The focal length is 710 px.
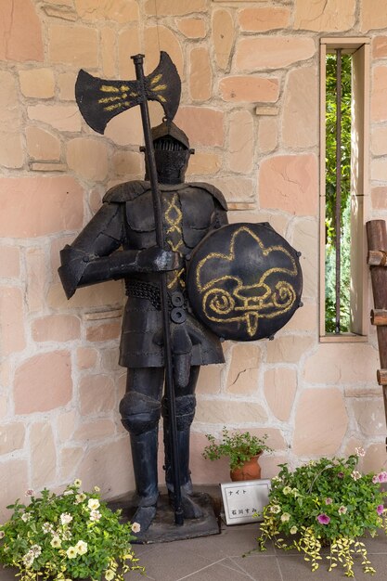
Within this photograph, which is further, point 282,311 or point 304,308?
point 304,308

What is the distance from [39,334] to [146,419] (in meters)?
0.58

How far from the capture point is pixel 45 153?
9.55ft

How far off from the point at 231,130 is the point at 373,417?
1450mm

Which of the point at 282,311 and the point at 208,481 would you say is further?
the point at 208,481

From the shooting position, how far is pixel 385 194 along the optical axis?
3.19 metres

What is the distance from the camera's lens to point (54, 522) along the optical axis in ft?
8.02

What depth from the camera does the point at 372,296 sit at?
323 centimetres

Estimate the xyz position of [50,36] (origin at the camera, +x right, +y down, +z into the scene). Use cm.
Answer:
(-59, -104, 292)

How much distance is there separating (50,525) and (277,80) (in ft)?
6.74

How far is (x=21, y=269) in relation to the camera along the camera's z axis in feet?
9.37

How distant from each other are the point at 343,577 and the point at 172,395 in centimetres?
87

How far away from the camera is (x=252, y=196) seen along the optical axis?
3.19 meters

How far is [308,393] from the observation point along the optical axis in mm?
3260

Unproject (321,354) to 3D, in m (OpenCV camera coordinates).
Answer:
(0.58, 0.29, 3.24)

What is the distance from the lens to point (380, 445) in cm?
326

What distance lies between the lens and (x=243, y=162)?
10.4 feet

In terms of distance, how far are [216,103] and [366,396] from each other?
1.48 meters

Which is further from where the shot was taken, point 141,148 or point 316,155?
point 316,155

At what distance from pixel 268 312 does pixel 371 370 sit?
834 mm

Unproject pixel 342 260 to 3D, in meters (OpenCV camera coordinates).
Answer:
(0.83, -0.17, 3.98)
